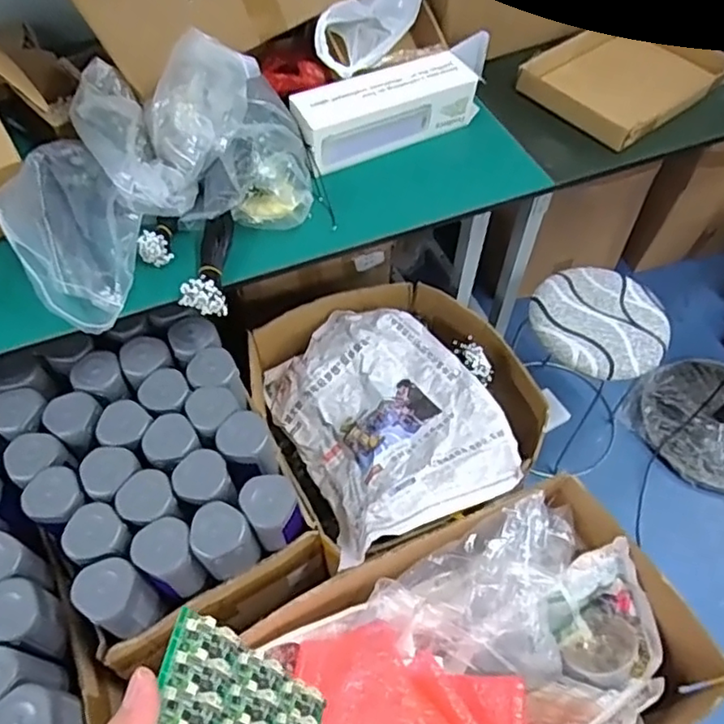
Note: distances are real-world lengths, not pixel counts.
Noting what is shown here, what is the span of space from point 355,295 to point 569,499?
1.926ft

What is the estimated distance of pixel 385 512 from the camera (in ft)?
3.061

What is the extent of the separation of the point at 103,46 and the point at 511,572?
3.606ft

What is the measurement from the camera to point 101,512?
0.886 metres

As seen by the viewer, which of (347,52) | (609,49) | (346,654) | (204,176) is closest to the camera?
(346,654)

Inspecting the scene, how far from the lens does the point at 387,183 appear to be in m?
1.120

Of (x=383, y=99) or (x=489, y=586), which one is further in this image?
(x=383, y=99)

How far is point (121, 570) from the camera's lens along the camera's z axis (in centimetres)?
83.1

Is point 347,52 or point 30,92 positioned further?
point 347,52

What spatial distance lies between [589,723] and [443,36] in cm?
121.9

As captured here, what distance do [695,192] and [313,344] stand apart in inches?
51.01

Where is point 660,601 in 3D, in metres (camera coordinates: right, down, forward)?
(0.481, 0.387, 0.980)

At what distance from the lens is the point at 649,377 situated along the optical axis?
5.774 feet

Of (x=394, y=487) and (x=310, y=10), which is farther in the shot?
(x=310, y=10)

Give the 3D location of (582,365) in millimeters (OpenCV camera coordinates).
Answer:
(452, 7, 1246)

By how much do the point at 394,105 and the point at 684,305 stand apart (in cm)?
136.6

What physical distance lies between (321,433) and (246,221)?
41.8cm

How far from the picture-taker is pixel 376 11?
3.645 feet

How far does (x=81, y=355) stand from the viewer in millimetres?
1047

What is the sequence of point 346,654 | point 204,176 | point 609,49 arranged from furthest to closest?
1. point 609,49
2. point 204,176
3. point 346,654

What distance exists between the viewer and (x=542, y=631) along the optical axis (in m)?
0.934

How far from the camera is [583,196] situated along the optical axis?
5.601 feet

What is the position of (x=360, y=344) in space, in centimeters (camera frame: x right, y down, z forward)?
(-0.2, -3.5, 121.3)
